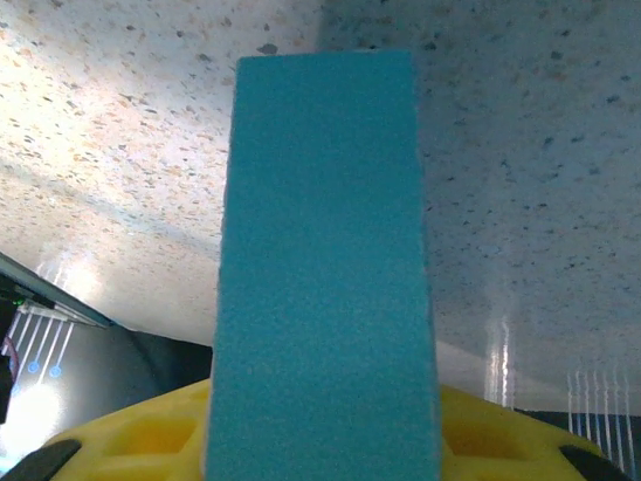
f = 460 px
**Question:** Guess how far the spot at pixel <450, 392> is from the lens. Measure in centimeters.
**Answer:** 7.8

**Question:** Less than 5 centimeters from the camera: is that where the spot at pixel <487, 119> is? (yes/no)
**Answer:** no

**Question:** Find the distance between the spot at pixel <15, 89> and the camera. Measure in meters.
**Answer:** 0.125

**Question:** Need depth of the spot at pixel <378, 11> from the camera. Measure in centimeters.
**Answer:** 8.0

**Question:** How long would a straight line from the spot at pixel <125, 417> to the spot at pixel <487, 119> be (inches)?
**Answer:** 3.7

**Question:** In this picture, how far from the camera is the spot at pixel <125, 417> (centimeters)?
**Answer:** 6.9

